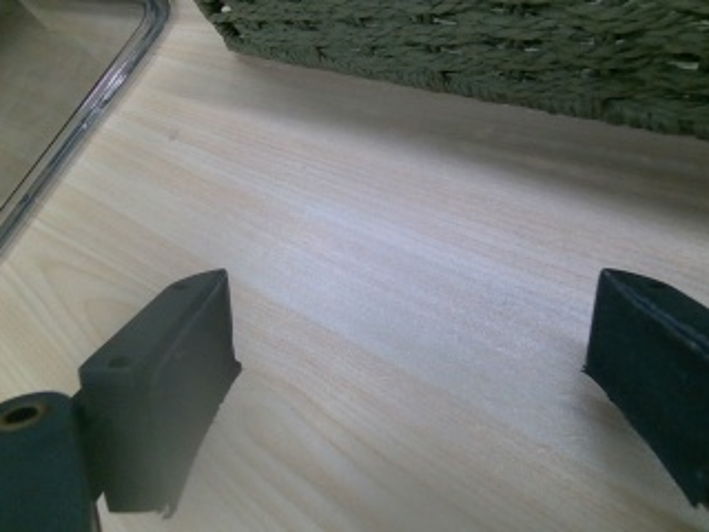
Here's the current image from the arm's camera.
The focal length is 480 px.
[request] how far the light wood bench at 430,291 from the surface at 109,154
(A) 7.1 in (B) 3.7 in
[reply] A
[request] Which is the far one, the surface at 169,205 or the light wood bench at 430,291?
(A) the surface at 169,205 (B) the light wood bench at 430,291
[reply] A
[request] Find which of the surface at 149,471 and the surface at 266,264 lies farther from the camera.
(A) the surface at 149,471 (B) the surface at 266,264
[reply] B
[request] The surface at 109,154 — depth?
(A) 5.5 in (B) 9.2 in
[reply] B
